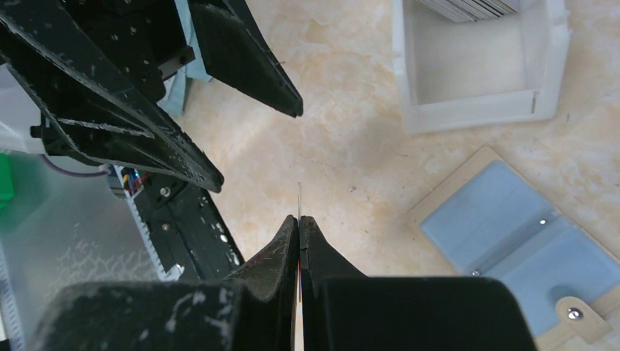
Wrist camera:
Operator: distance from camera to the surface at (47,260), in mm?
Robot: 558
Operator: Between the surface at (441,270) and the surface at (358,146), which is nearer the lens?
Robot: surface at (441,270)
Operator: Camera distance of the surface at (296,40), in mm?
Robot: 401
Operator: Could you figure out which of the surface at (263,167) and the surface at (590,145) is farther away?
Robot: surface at (263,167)
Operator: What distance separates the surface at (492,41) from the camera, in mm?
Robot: 308
